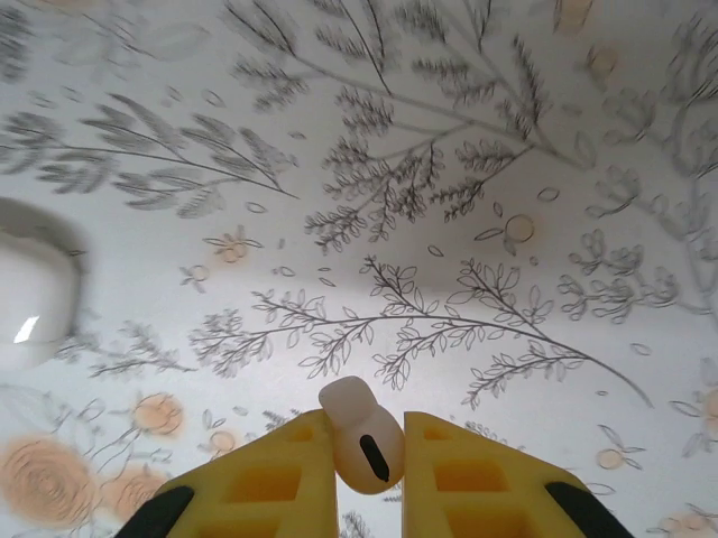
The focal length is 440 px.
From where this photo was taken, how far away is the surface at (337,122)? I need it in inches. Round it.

About 5 inches.

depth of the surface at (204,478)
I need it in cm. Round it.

The camera is 7 centimeters from the surface at (204,478).

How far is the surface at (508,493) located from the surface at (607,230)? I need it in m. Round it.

roughly 0.11 meters

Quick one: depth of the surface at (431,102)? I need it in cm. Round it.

Its depth is about 14 centimeters.

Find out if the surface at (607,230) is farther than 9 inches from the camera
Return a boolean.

false

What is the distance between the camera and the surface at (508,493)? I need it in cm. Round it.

Roughly 6 centimeters from the viewpoint.

